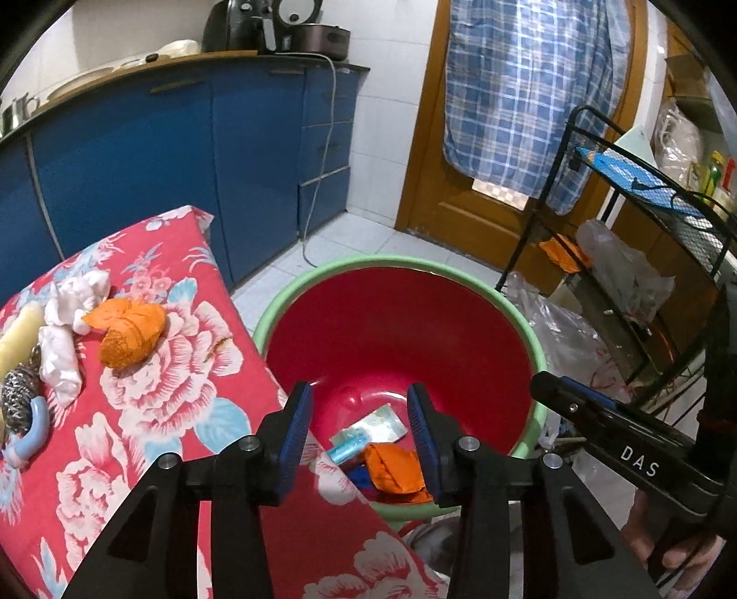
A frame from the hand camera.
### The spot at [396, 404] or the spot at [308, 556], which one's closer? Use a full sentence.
For the spot at [308, 556] versus the spot at [396, 404], closer to the camera is the spot at [308, 556].

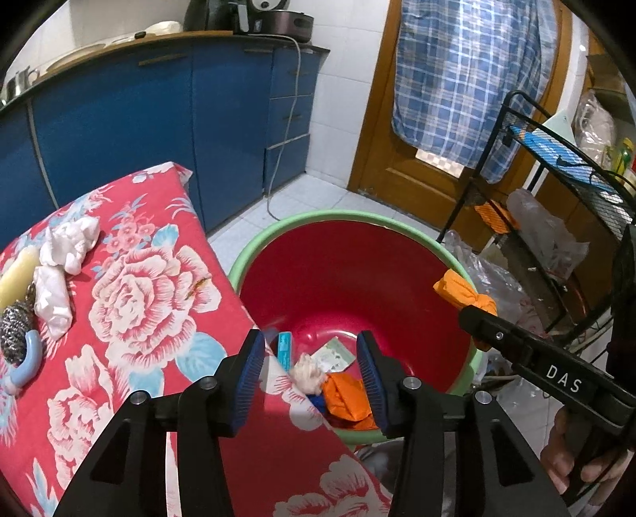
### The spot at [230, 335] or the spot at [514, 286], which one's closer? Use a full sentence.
For the spot at [514, 286] versus the spot at [230, 335], closer to the camera is the spot at [230, 335].

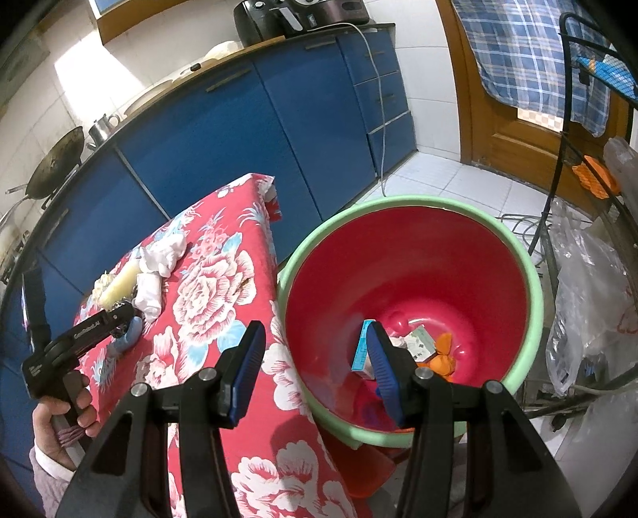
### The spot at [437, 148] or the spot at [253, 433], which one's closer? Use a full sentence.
For the spot at [253, 433] versus the spot at [437, 148], closer to the camera is the spot at [253, 433].

